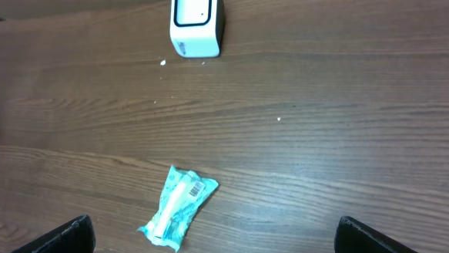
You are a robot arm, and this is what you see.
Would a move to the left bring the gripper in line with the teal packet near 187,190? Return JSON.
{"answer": true}
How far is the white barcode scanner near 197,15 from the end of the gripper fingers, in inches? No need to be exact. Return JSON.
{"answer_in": 17}
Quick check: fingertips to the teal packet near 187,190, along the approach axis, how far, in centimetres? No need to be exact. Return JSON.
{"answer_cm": 24}
